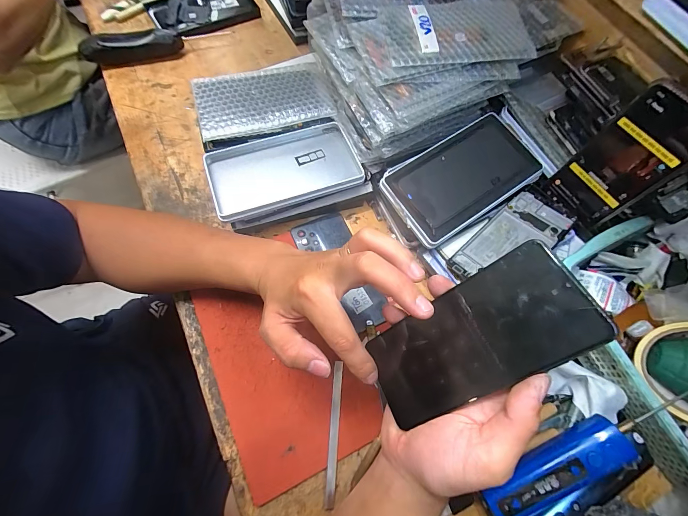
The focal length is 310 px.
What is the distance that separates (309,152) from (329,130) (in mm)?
47

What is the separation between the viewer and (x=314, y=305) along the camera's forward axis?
0.224m

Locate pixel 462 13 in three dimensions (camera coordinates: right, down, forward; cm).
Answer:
(13.6, -28.0, 35.3)

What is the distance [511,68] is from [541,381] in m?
0.341

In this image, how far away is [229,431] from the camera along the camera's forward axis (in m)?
0.311

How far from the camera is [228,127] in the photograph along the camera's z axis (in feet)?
1.297

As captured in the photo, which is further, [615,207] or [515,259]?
[615,207]

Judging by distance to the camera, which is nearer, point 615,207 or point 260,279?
point 260,279

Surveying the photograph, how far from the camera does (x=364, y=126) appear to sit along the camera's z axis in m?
0.368

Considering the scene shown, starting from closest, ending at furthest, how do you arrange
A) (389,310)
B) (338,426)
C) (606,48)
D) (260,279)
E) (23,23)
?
1. (389,310)
2. (260,279)
3. (338,426)
4. (606,48)
5. (23,23)

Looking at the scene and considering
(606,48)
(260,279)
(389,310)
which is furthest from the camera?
(606,48)

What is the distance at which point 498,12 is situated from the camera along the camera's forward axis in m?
0.353

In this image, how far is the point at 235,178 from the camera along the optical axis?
1.335 ft

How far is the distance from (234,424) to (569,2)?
608 millimetres

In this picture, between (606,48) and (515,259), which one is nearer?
(515,259)

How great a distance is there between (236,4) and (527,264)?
0.655 m

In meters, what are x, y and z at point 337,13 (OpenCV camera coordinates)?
(-0.008, -0.285, 0.360)

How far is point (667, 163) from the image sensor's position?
280 mm

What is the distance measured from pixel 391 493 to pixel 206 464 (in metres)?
0.304

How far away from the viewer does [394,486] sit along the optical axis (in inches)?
8.96

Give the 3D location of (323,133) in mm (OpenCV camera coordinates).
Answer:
(-29, -171, 422)

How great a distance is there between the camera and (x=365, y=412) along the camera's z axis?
1.051 feet

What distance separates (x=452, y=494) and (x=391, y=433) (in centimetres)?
5.7
